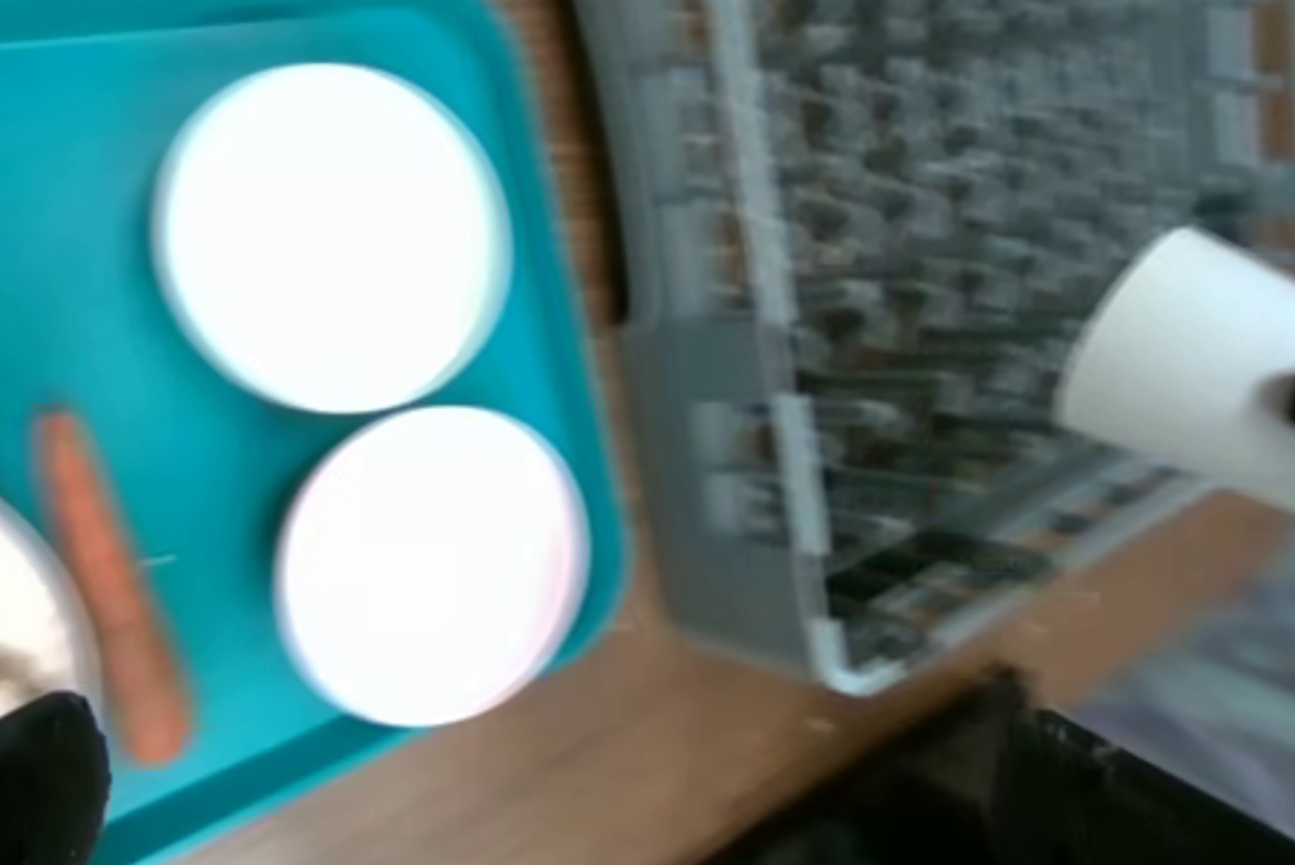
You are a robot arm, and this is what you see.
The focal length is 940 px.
Edge to edge, how wide is the large round white plate at pixel column 328, row 216?

Looks like 12.4 centimetres.

Find the distance between the large round white plate at pixel column 328, row 216 and the camera.

33.0 centimetres.

